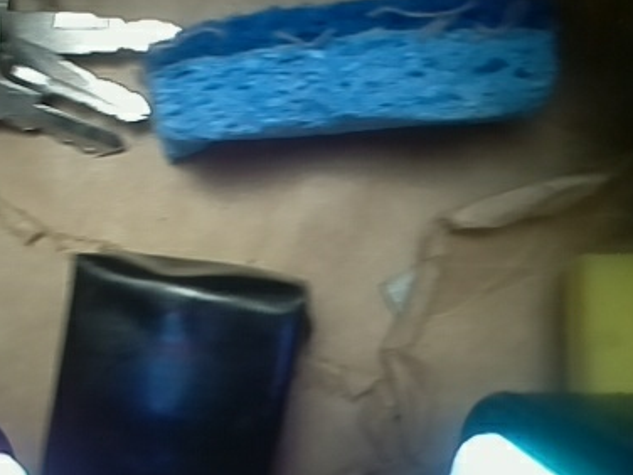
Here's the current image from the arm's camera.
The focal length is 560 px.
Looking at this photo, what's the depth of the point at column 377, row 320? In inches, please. Depth: 4.5 inches.
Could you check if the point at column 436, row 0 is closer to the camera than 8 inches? Yes
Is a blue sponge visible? Yes
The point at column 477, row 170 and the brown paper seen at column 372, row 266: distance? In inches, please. Best guess: 1.1 inches.
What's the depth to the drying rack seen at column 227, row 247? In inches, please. I can't answer that: there isn't a drying rack in the photo.
